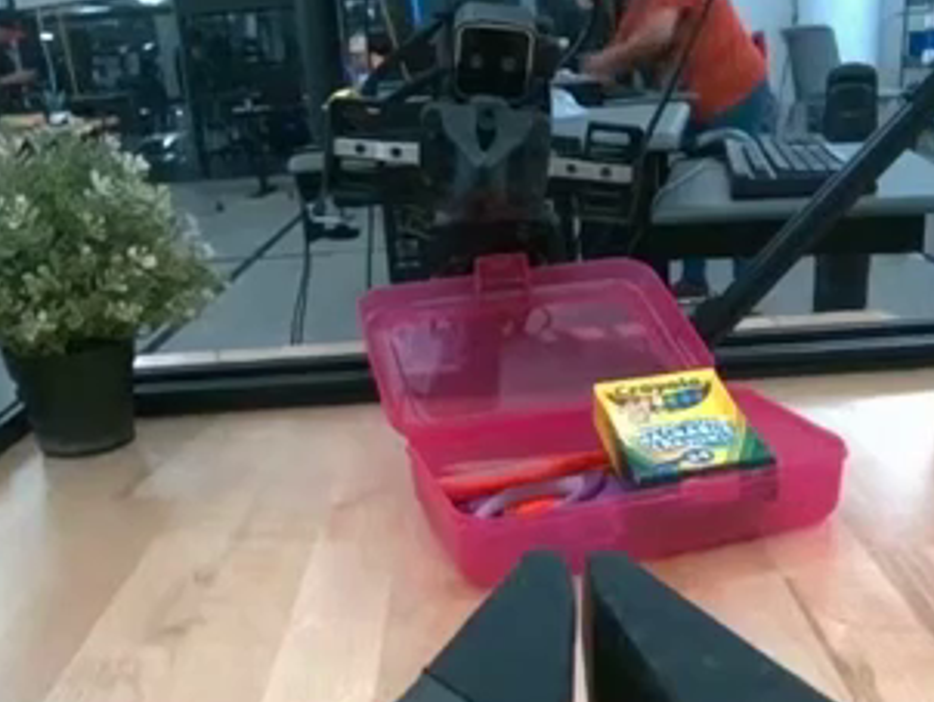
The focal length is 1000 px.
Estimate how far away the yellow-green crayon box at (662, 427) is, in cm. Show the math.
Physical span ≈ 7.5 cm
Edges: (602, 438), (739, 414)
Span in the image = √((739 - 602)² + (438 - 414)²) = 139 px
Distance from the camera = focal length · physical span / span in the image = 1000 · 7.5 / 139 = 54.0 cm
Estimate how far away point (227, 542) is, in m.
0.55
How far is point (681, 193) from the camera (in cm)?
122.5
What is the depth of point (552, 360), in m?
0.66
